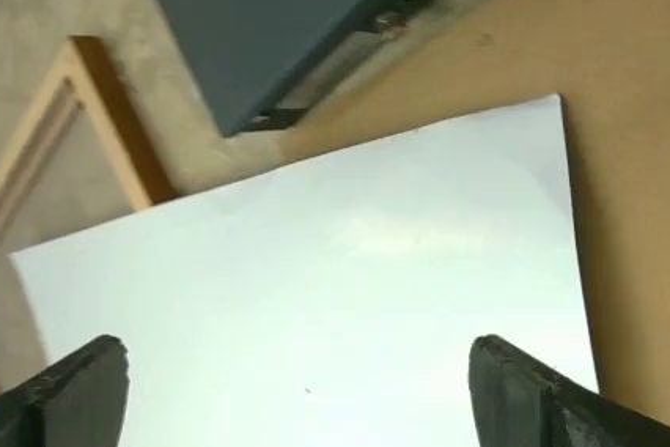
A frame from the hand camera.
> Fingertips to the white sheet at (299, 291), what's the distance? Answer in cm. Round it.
Looks like 17 cm.
